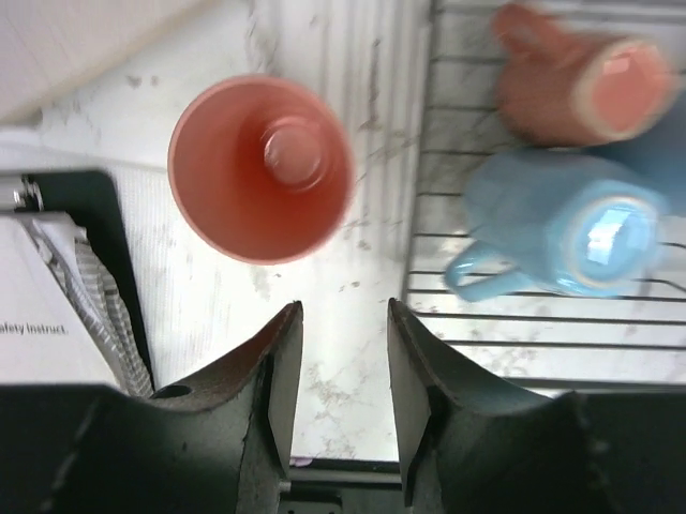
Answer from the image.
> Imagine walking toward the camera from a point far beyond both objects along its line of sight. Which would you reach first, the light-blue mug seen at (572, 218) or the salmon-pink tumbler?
The salmon-pink tumbler
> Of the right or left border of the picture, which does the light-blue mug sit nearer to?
Right
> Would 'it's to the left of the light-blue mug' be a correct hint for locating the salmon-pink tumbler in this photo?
Yes
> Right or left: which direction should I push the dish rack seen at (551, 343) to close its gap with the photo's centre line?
Left
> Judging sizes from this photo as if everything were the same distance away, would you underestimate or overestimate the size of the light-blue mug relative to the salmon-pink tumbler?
Overestimate
